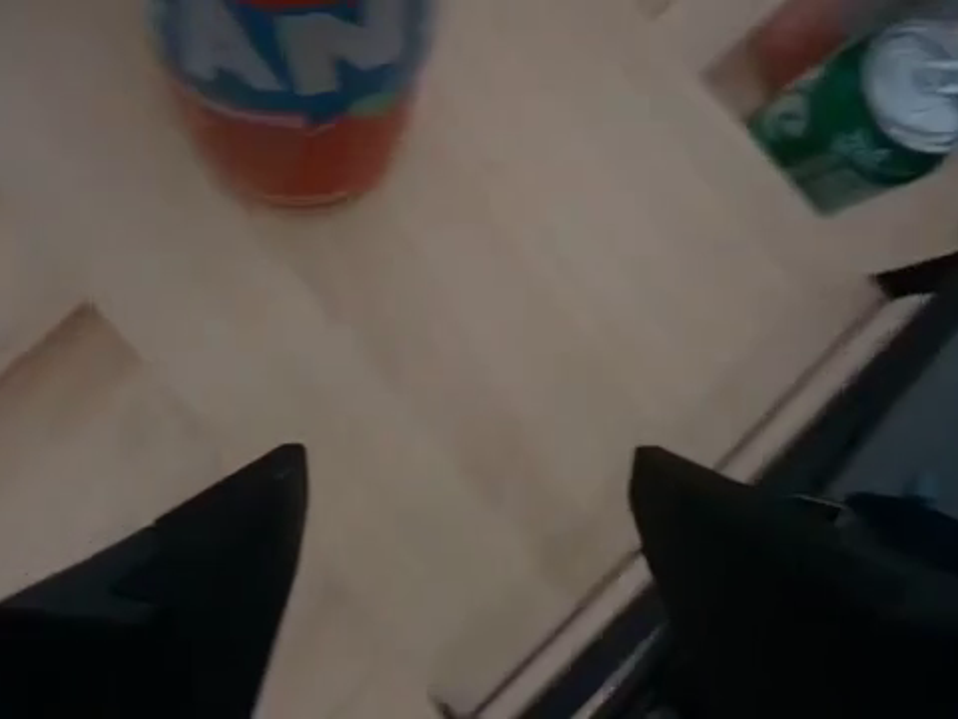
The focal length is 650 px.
Image-frame vertical shift to point the gripper at the green can at (861, 128): up
tool-frame planar TCP move to the red can at (294, 68): 35 millimeters left, 67 millimeters up
the green can at (861, 128) left/right of gripper: right
end effector to the green can at (861, 128) axial: 178 millimeters
